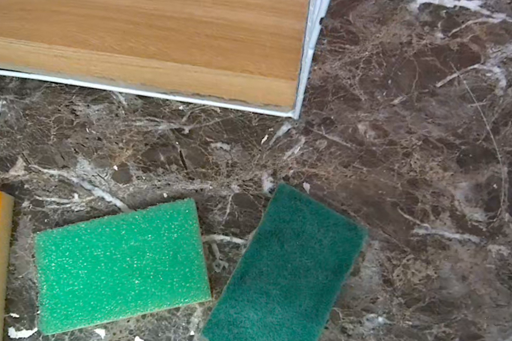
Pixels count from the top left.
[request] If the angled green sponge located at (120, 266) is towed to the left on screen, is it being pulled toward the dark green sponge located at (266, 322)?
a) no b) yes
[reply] a)
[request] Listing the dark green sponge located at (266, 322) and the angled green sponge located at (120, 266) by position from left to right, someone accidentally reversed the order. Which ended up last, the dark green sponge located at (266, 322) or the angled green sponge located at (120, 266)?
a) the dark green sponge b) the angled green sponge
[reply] b)
